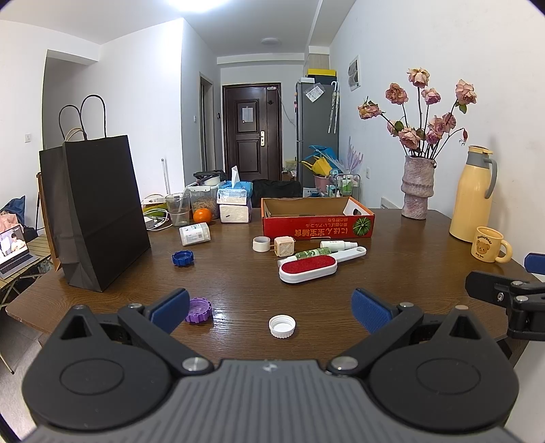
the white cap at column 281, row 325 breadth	4.1 centimeters
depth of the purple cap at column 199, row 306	42.4 centimeters
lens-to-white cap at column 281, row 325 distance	38.8 centimeters
